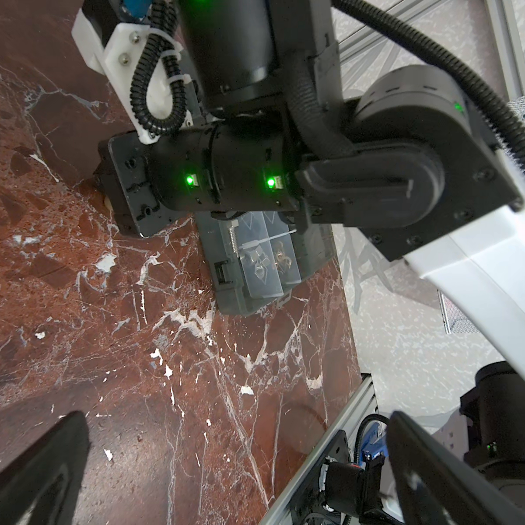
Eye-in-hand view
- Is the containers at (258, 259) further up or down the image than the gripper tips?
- up
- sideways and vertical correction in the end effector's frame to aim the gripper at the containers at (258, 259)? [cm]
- right: 3.0 centimetres; down: 9.1 centimetres
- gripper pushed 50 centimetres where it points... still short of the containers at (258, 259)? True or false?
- false
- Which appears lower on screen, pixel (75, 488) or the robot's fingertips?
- pixel (75, 488)
